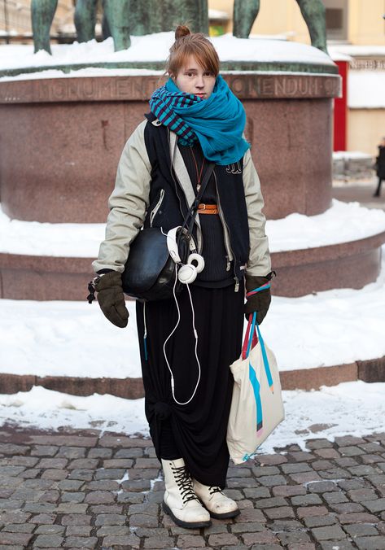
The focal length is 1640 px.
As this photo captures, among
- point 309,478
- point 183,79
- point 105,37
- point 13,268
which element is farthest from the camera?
point 105,37

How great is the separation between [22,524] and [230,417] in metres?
0.97

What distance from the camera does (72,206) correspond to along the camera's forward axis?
41.6 ft

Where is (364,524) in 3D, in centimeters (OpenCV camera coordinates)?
(70, 102, 671)

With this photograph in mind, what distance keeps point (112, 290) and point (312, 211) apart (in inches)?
295

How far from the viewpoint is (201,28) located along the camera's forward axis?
1456cm

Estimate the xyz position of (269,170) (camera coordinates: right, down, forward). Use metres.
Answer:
(0.61, -0.82, 12.84)

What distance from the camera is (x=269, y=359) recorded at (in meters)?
6.80

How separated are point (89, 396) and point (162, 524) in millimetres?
2784

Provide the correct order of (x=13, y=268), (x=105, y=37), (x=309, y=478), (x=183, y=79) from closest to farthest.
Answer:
(x=183, y=79) < (x=309, y=478) < (x=13, y=268) < (x=105, y=37)

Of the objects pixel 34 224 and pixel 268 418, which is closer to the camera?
pixel 268 418

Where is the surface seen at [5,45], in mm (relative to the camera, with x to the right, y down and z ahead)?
(-4739, -5821, 41534)

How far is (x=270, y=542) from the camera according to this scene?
21.3ft

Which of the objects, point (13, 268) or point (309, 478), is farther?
point (13, 268)

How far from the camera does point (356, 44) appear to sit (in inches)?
1847

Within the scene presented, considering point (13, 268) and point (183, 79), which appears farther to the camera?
point (13, 268)

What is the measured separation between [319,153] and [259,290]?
696 cm

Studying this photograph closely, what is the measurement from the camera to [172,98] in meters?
6.25

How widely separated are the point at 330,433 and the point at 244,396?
2188 mm

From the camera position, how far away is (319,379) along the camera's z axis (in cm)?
978

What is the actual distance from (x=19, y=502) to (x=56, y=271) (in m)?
4.64

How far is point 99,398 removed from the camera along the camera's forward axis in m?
9.44

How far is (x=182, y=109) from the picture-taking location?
20.4ft
